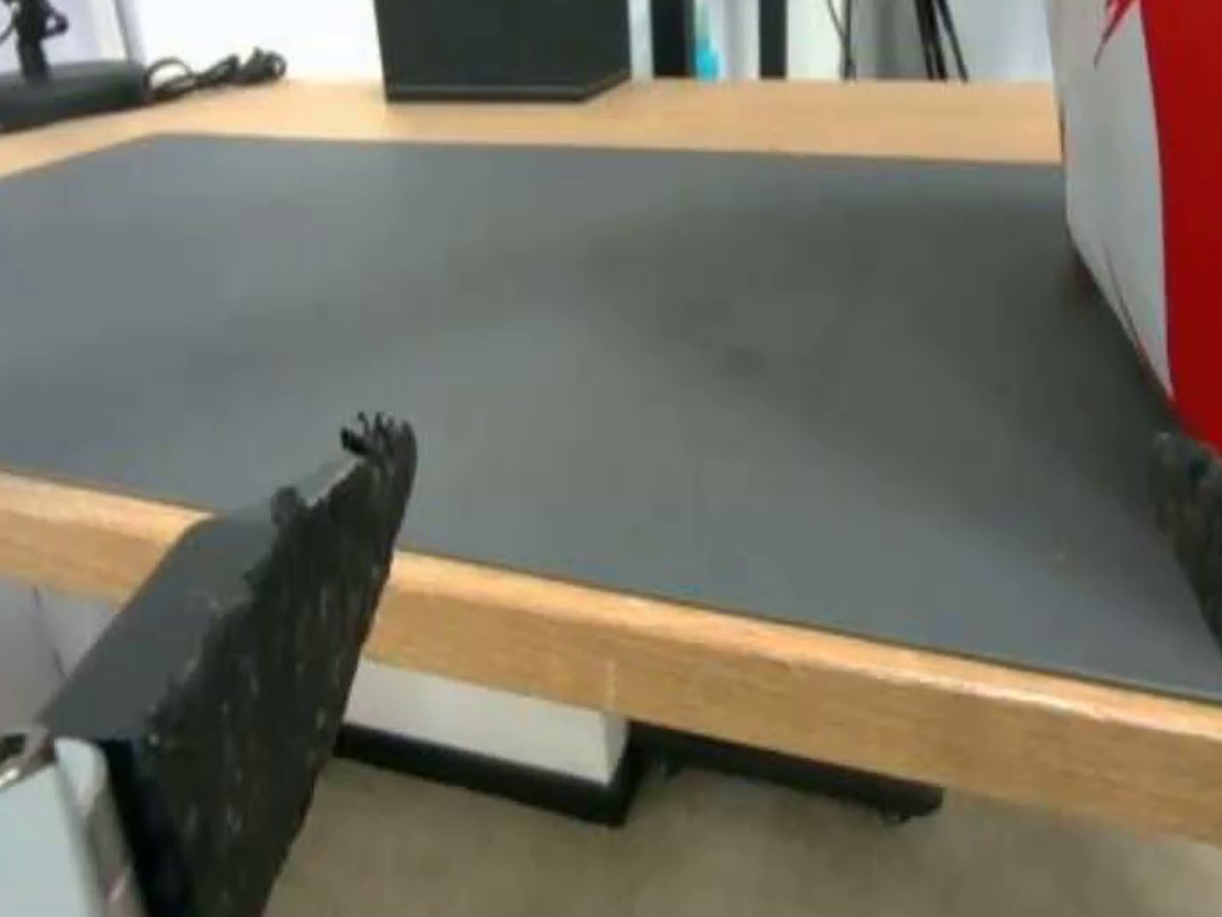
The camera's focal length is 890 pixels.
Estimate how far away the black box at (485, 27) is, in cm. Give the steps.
Physical size ≈ 22.4 cm
Edges: (378, 34), (626, 18)
Size in the image = √((626 - 378)² + (34 - 18)²) = 249 px
Depth = focal length · physical size / size in the image = 890 · 22.4 / 249 = 80.1 cm
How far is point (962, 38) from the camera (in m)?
2.878
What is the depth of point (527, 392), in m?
0.338
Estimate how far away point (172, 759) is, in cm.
7.5
